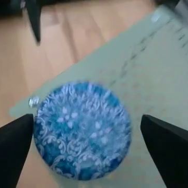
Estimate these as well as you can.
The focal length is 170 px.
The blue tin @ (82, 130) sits 1.5 cm from the gripper's fingertips.
